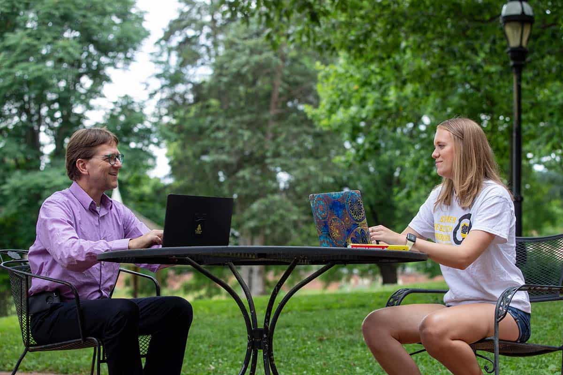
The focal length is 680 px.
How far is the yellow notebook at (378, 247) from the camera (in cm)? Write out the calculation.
Edges: (348, 245), (409, 248)
True span ≈ 26.4 cm
Apparent span = √((409 - 348)² + (248 - 245)²) = 61 px
Distance from the camera = focal length · true span / apparent span = 680 · 26.4 / 61 = 294.3 cm
